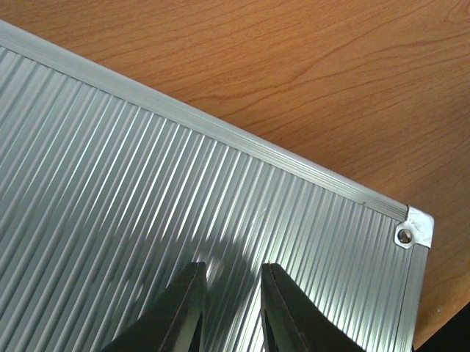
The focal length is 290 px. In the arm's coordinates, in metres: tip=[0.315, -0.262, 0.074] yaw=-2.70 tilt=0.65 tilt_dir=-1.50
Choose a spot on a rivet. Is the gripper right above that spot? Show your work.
Rivet: pixel (405, 235)
Going straight down, the gripper lands at: (226, 275)
Gap right in the image ≈ 0.078 m
Gap up in the image ≈ 0.014 m
Image right, in the arm's axes = (cos(yaw), sin(yaw)) = (cos(-2.70), sin(-2.70)) = (-0.904, -0.427)
Image up, in the arm's axes = (-sin(yaw), cos(yaw)) = (0.427, -0.904)
Move = gap right × image right + gap up × image up = 0.078 × (-0.904, -0.427) + 0.014 × (0.427, -0.904) = (-0.065, -0.046) m
New position = tip + move = (0.315, -0.262) + (-0.065, -0.046) = (0.250, -0.308) m
Length of the move = √((-0.065)² + (-0.046)²) = 0.080 m
Lined up (within 0.02 m)? 0.080 ≥ 0.02, so no
